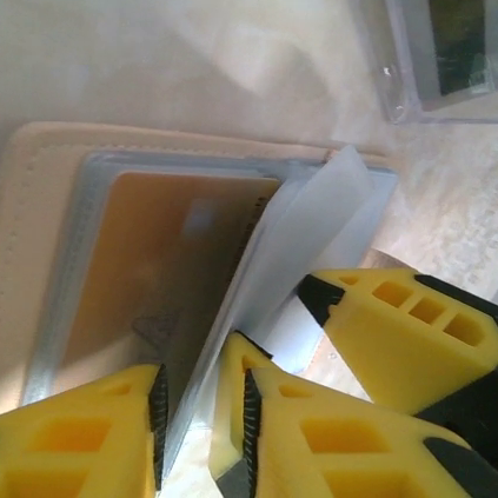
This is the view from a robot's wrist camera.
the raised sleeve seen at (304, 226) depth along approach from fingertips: 0.06 m.
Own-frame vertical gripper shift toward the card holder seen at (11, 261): Up.
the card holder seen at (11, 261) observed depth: 0.09 m.
